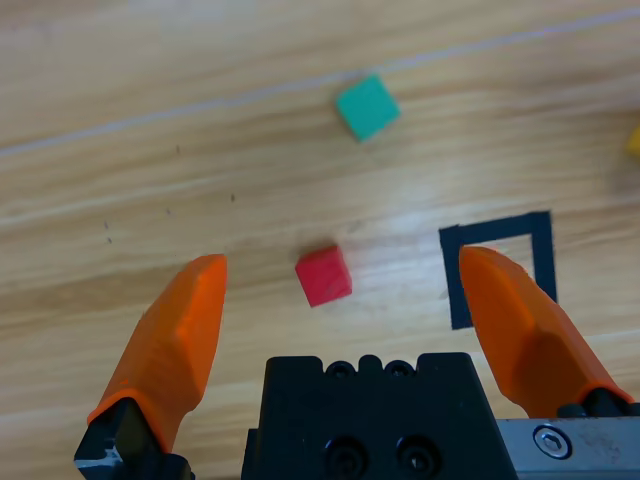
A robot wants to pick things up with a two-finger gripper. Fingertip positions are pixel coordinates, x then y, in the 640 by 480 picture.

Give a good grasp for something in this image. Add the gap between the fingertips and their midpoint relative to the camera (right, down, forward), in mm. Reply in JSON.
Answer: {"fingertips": [[295, 281], [356, 260]], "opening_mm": 62, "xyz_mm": [7, 27, 378]}

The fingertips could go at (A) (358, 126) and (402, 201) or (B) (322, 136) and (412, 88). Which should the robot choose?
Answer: B

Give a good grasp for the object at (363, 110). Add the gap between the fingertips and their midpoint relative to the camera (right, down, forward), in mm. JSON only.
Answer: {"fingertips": [[337, 133], [396, 91]], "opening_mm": 62, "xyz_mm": [42, -116, 349]}

